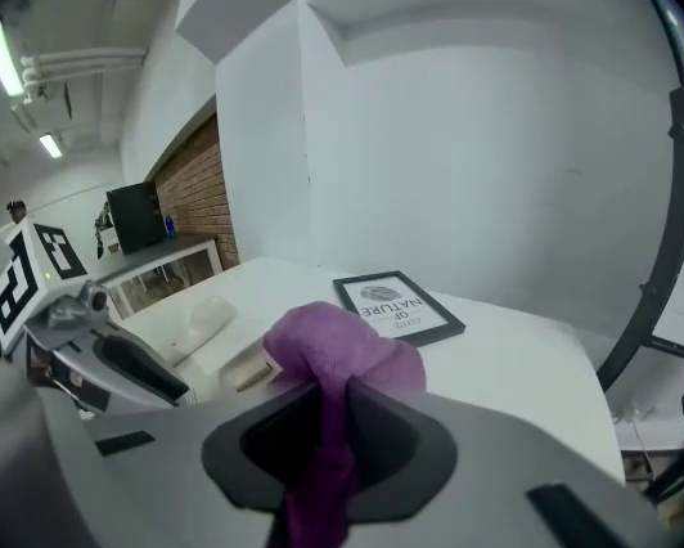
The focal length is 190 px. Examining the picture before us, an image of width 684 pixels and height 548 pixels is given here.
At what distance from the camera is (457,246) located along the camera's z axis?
47.7cm

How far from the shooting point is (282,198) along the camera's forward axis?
0.484 m

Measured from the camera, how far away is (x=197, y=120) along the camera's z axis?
71.0 cm

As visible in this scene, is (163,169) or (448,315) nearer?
(448,315)

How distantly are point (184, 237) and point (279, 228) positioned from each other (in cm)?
127.4

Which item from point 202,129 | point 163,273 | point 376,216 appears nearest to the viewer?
point 376,216

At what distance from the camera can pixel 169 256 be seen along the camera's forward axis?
0.887 meters

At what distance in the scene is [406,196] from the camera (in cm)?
49.6

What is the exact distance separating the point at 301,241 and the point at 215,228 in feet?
3.282

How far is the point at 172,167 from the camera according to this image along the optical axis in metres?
1.226

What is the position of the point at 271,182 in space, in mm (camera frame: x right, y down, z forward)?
(-187, -251, 482)

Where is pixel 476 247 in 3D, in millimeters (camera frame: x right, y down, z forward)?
(348, -70, 451)

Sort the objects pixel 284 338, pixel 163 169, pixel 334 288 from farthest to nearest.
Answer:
pixel 163 169 → pixel 334 288 → pixel 284 338

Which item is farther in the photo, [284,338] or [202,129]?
[202,129]

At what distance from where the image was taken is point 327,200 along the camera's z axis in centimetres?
44.8

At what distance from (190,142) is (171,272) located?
2323mm

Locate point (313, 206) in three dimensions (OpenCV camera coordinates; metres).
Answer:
(-0.067, -0.160, 0.444)

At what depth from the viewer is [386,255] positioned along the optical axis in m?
0.563

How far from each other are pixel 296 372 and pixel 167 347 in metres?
0.247

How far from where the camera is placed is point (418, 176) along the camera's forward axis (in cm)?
46.3

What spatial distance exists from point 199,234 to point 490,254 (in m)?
1.694

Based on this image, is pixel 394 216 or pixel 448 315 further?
pixel 394 216

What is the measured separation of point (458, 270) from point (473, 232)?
4.40 inches
